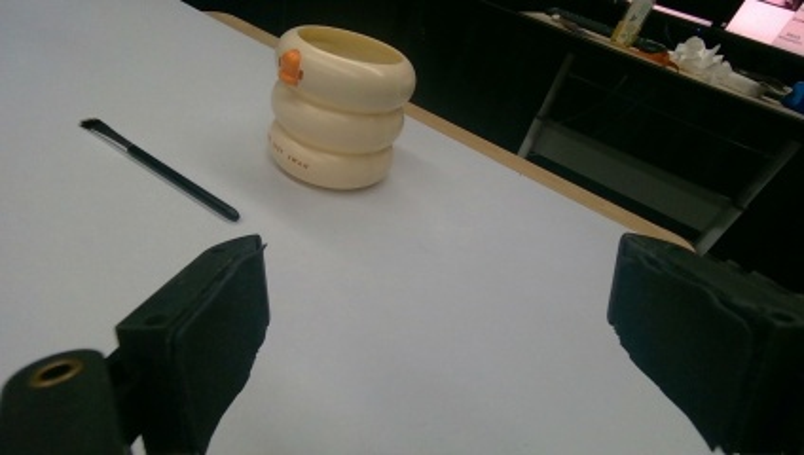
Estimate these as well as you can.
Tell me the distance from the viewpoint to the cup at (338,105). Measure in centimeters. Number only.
27.8
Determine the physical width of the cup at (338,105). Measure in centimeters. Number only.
9.7
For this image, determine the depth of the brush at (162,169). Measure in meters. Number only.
0.281
